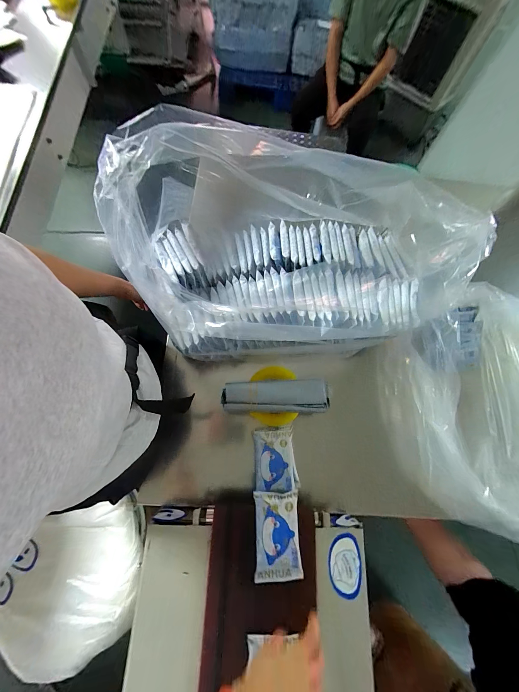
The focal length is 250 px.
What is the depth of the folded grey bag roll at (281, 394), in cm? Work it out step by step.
Edges: (220, 398), (329, 397)
Real size: about 24.7 cm
Size in pixels = sqrt((329 - 220)^2 + (398 - 397)^2) = 109 px
Depth = focal length * real size / size in pixels = 250 * 24.7 / 109 = 56.7 cm
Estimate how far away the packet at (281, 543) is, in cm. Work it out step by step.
Edges: (278, 493), (278, 582)
Real size: about 16.7 cm
Size in pixels = 582 - 493 = 89 px
Depth = focal length * real size / size in pixels = 250 * 16.7 / 89 = 46.9 cm
